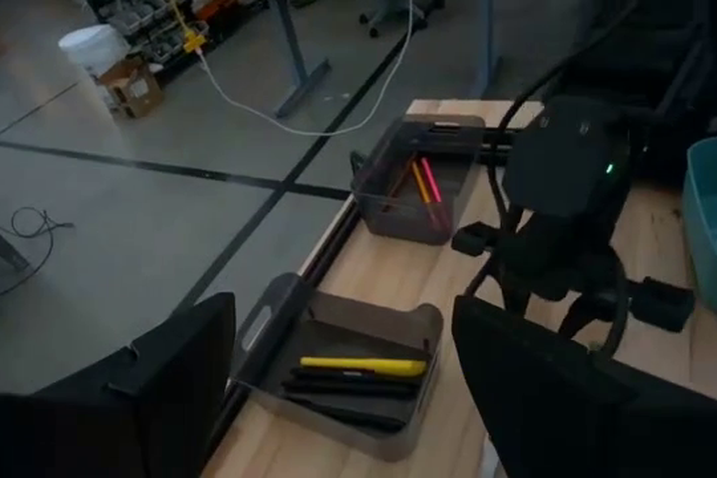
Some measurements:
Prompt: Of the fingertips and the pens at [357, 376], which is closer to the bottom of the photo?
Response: The pens at [357, 376]

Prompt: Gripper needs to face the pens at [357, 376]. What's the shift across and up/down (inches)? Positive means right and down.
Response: (1.4, 9.2)

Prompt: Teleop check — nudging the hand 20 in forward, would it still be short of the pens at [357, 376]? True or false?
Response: False

